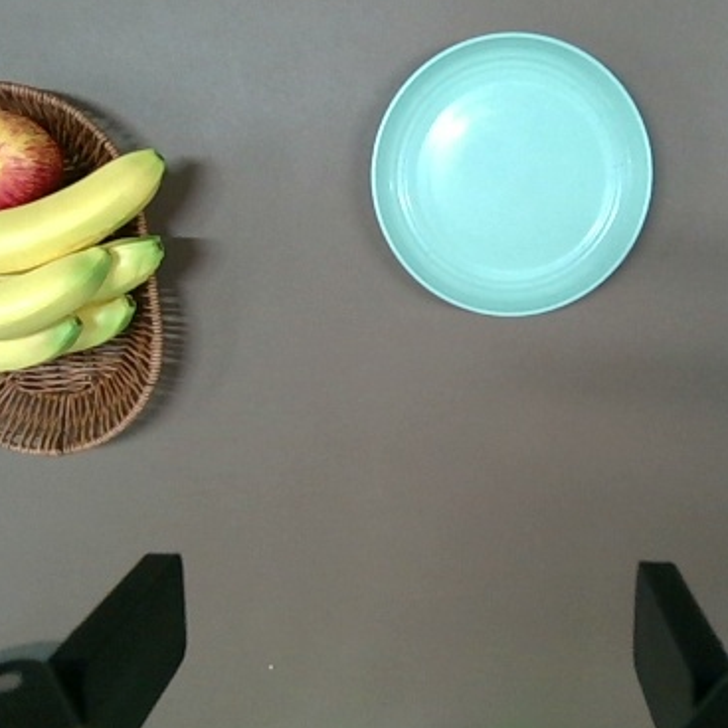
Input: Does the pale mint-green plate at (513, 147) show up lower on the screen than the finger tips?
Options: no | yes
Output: no
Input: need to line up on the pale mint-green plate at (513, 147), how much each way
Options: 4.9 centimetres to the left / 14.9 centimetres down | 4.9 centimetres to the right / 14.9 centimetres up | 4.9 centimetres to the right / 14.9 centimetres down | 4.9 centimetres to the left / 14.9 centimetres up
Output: 4.9 centimetres to the right / 14.9 centimetres up
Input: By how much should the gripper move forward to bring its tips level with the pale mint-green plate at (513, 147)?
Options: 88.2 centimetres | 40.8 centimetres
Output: 40.8 centimetres
